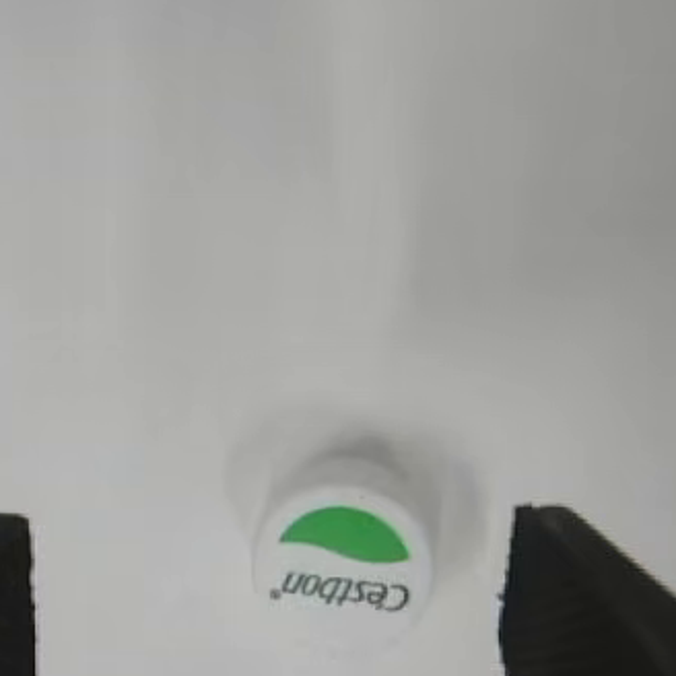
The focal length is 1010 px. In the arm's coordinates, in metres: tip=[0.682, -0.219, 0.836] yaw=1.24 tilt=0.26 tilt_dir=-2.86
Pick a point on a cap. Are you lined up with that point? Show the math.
Cap: pixel (347, 547)
Spot straight below the gripper: (306, 473)
Gap right in the picture: about 0.007 m
Gap up in the picture: about -0.011 m
Picture right, in the arm's axes = (cos(yaw), sin(yaw)) = (cos(1.24), sin(1.24)) = (0.325, 0.946)
Picture up, in the arm's axes = (-sin(yaw), cos(yaw)) = (-0.946, 0.325)
Move = gap right * picture right + gap up * picture up = 0.007 * (0.325, 0.946) + (-0.011) * (-0.946, 0.325) = (0.013, 0.003) m
New position = tip + move = (0.682, -0.219) + (0.013, 0.003) = (0.695, -0.216) m
Length of the move = sqrt(0.013^2 + 0.003^2) = 0.013 m
Lined up (within 0.02 m)? 0.013 < 0.02, so yes
